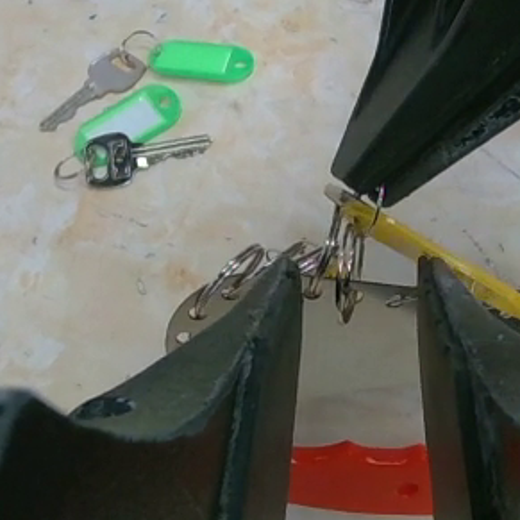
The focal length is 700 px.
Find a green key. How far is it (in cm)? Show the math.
Pixel: (201, 61)
Edge pixels: (147, 56), (254, 66)
Span in pixels = sqrt((254 - 147)^2 + (66 - 56)^2) = 107 px
Physical span: about 4.9 cm
Depth = focal length * physical span / span in pixels = 700 * 4.9 / 107 = 32.1 cm
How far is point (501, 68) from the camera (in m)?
0.116
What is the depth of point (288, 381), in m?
0.113
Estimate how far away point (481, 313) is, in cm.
11.0
